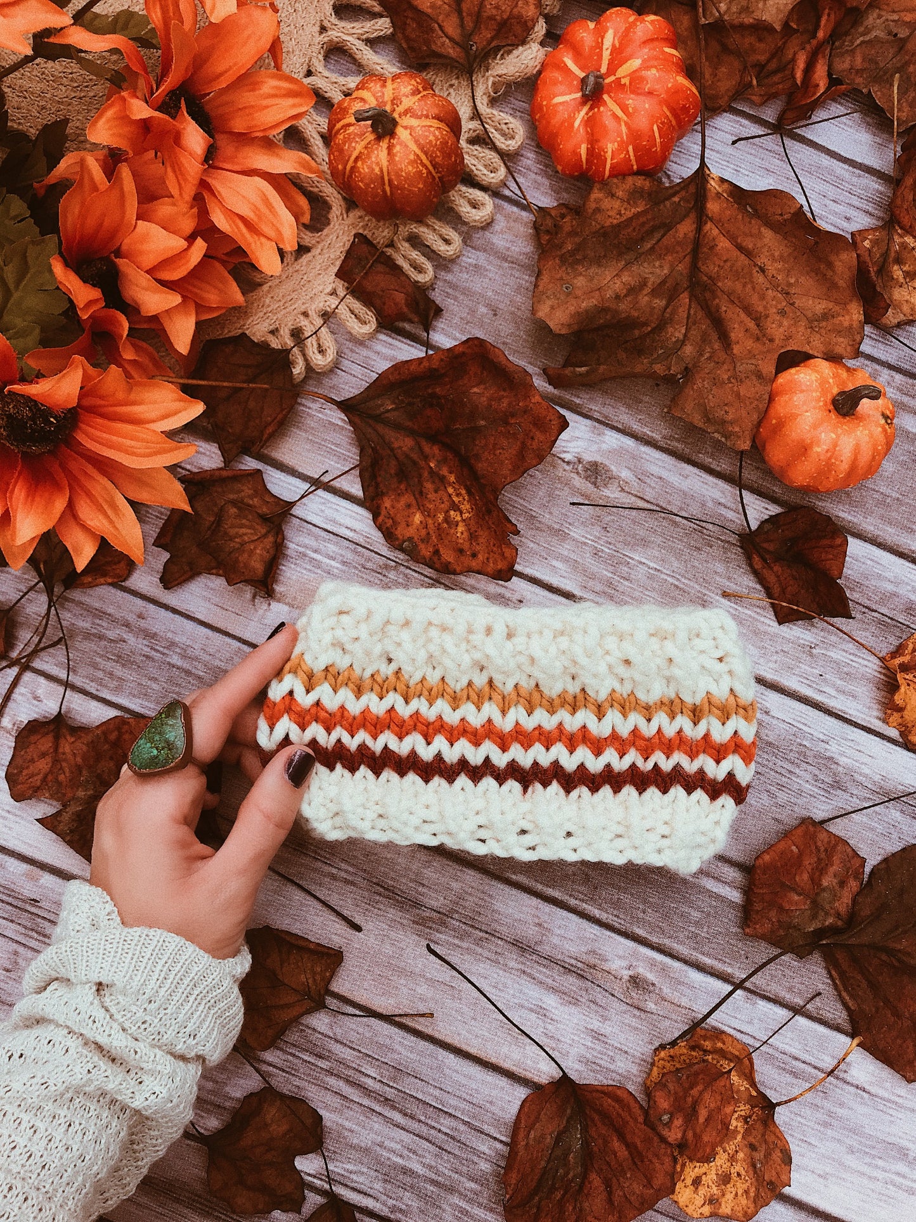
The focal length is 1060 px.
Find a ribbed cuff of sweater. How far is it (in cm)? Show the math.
Location: (144, 979)
Edge pixels: (56, 930), (240, 1028)
Span in pixels = √((240 - 56)² + (1028 - 930)²) = 208 px
Actual span ≈ 8.9 cm
Distance from the camera = focal length × actual span / span in pixels = 1060 × 8.9 / 208 = 45.4 cm
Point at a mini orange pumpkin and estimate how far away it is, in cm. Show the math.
Location: (395, 146)
Edge pixels: (384, 77), (406, 219)
Span in pixels = √((406 - 384)² + (219 - 77)²) = 144 px
Actual span ≈ 6.7 cm
Distance from the camera = focal length × actual span / span in pixels = 1060 × 6.7 / 144 = 49.3 cm
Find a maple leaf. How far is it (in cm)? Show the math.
Location: (695, 292)
Edge pixels: (538, 270), (861, 317)
Span in pixels = √((861 - 538)² + (317 - 270)²) = 326 px
Actual span ≈ 15.8 cm
Distance from the camera = focal length × actual span / span in pixels = 1060 × 15.8 / 326 = 51.4 cm
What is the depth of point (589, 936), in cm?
52.5
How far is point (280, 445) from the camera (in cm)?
53.2
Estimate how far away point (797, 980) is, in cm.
52.7
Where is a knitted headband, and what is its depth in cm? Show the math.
Location: (518, 725)
Edge pixels: (265, 703), (754, 746)
Span in pixels = √((754 - 265)² + (746 - 703)²) = 491 px
Actual span ≈ 22.4 cm
Distance from the camera = focal length × actual span / span in pixels = 1060 × 22.4 / 491 = 48.4 cm
